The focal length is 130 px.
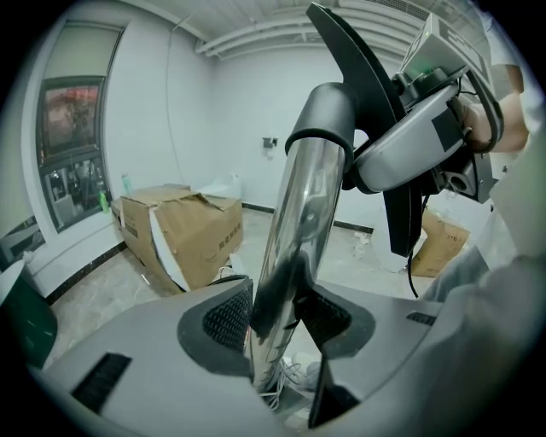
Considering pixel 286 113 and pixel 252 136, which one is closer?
pixel 286 113

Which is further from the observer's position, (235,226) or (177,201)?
(235,226)

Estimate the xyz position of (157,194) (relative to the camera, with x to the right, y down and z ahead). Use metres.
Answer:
(-0.630, -0.119, 0.539)

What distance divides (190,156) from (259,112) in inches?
44.60

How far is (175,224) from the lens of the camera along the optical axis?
538mm

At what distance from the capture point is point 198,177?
5.693 feet

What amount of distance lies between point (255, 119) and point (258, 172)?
29.32 inches

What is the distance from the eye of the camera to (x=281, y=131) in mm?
1496

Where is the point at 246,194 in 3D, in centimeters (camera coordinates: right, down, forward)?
(-46.8, -35.5, 199.6)

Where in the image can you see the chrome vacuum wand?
(299, 222)

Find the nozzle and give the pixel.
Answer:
[362, 94]

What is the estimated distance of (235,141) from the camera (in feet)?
5.508

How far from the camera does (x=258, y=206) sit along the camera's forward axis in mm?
2042

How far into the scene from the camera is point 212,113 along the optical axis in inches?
61.57

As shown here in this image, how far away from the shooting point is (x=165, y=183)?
128.1 centimetres

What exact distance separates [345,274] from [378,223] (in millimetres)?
830

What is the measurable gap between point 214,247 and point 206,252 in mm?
89

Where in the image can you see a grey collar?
(323, 119)

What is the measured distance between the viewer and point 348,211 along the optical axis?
168.7cm

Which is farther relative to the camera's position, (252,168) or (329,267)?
(252,168)
